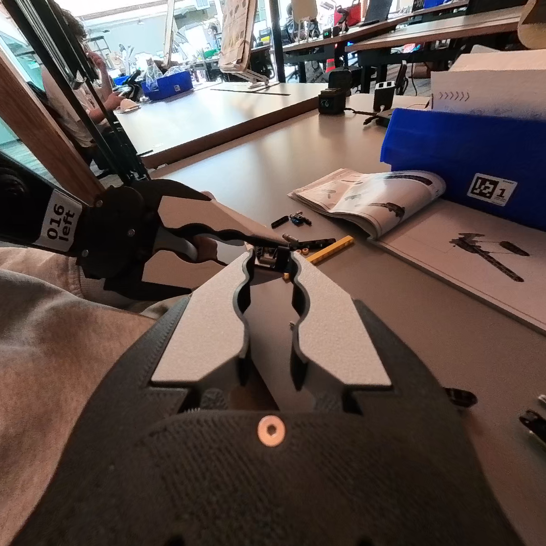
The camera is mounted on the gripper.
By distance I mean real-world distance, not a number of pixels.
How far are pixel (256,397) and pixel (503,210) from each other? Round it. Tell me briefly.
=> The distance of pixel (256,397) from pixel (503,210) is about 34 centimetres.
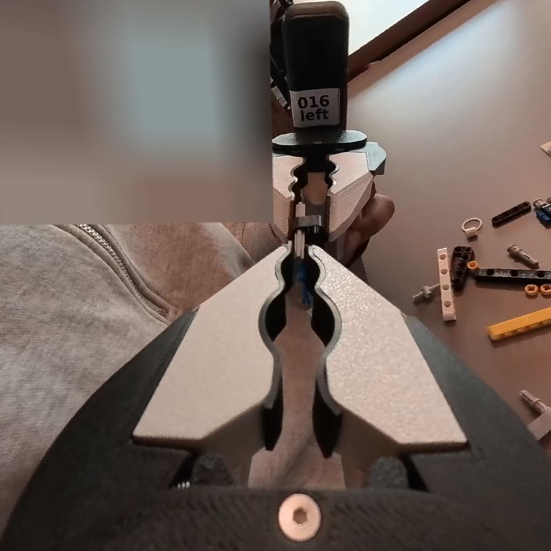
How far are pixel (387,297) and pixel (519,85) from each other? Round it. Tell me briefly.
=> The distance of pixel (387,297) from pixel (519,85) is about 29 centimetres.
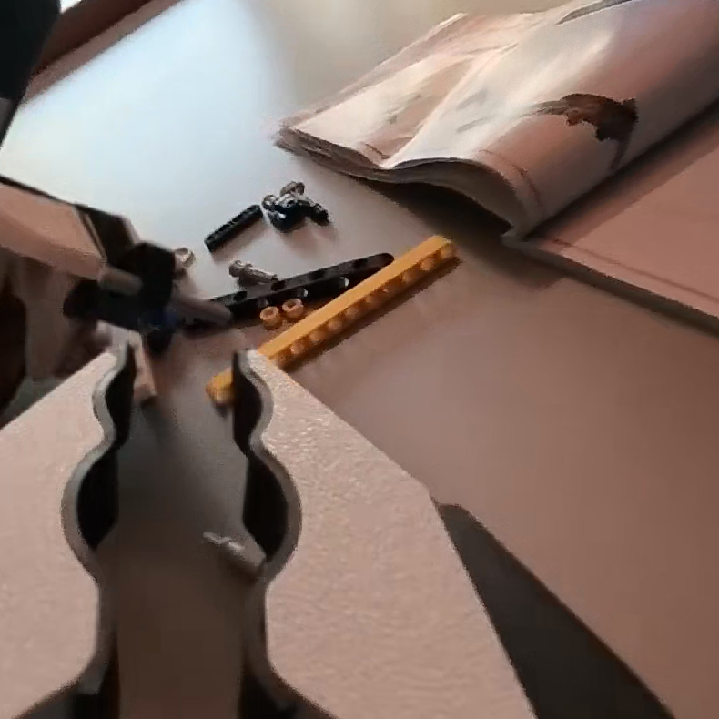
How far are pixel (578,306) and pixel (359,394) from each other? Round it. Tell me briefly.
=> The distance of pixel (578,306) from pixel (359,394) is about 7 centimetres.
